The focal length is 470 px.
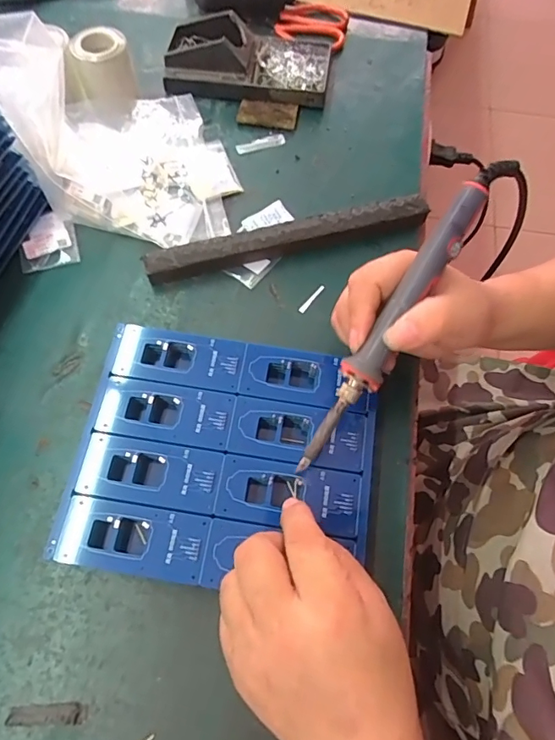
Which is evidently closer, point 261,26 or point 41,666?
point 41,666

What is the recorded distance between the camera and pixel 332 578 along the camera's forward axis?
225 millimetres

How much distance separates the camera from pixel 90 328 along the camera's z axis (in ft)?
1.201

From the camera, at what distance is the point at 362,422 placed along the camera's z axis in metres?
0.325

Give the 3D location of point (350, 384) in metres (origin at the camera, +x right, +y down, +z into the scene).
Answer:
(0.045, 0.009, 0.287)

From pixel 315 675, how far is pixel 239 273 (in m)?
0.285

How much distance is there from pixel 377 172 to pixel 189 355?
25.2 centimetres

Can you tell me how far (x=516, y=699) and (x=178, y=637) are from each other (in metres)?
0.191

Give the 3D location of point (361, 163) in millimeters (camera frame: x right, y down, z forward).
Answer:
(78, -192, 440)

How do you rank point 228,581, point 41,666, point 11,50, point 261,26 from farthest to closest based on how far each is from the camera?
1. point 261,26
2. point 11,50
3. point 41,666
4. point 228,581

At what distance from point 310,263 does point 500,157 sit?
1.581m

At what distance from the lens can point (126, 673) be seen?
27.9cm

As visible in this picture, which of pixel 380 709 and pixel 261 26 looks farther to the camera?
pixel 261 26

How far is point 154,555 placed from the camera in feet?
0.941

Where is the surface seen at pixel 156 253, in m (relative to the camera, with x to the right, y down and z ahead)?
(-0.097, -0.093, 0.377)

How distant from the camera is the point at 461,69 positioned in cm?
151.2

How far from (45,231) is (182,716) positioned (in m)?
0.366

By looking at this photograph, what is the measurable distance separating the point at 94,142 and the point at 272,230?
177mm

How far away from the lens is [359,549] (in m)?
0.292

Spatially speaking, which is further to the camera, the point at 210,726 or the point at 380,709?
the point at 210,726

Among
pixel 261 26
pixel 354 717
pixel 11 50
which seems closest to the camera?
pixel 354 717

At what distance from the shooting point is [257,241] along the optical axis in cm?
38.1

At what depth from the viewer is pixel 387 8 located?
524mm
